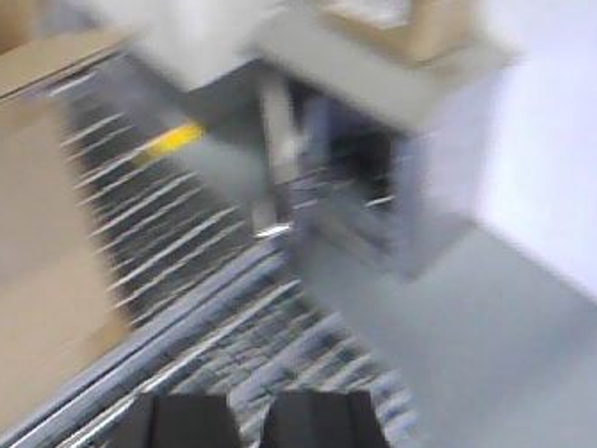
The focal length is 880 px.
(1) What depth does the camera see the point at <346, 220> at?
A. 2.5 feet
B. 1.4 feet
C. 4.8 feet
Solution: C
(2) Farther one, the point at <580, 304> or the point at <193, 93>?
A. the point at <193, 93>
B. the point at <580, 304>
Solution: A
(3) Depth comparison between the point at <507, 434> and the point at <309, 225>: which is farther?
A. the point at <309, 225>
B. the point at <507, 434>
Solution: A
